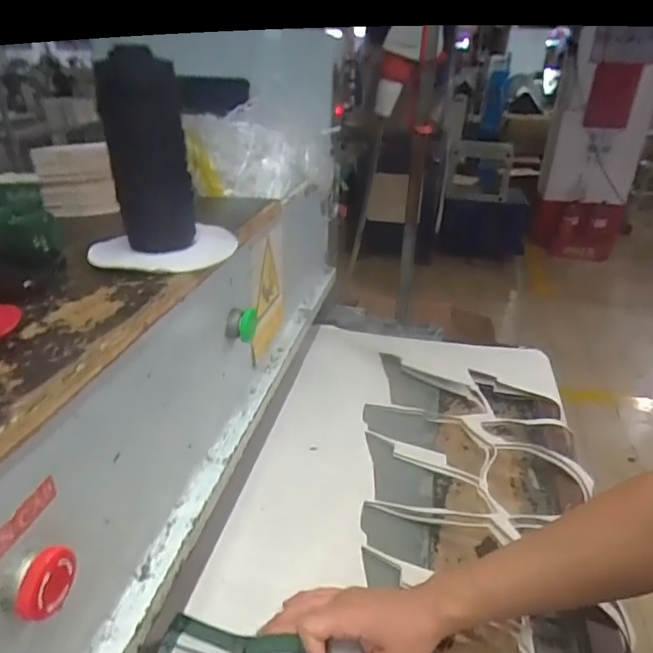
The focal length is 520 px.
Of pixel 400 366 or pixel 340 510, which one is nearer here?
pixel 340 510

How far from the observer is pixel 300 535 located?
1.976ft

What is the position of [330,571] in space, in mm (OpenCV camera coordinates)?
(5, 269, 570)

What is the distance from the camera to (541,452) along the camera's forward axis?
66.9 cm

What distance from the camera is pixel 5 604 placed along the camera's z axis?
0.940 ft

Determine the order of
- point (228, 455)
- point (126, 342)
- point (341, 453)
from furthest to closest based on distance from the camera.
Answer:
point (341, 453) > point (228, 455) > point (126, 342)

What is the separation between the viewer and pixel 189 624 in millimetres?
481

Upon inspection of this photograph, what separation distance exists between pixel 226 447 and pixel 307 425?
0.188 meters

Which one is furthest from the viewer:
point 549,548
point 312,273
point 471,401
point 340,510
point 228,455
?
point 312,273

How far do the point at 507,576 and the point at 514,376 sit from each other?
1.656ft

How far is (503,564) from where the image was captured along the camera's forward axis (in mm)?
457

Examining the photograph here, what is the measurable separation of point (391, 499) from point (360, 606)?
20.6 cm

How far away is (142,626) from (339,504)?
282mm

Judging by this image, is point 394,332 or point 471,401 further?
point 394,332

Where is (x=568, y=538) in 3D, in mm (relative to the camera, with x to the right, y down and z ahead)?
(204, 178, 436)

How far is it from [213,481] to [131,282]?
0.226 m

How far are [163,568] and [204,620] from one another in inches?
3.77

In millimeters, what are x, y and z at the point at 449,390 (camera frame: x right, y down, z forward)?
(197, 102, 833)

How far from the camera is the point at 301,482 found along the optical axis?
66.4 cm

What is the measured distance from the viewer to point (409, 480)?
0.677 m

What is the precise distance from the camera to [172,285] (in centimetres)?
44.3

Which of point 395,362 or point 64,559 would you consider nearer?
point 64,559

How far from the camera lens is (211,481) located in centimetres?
53.3
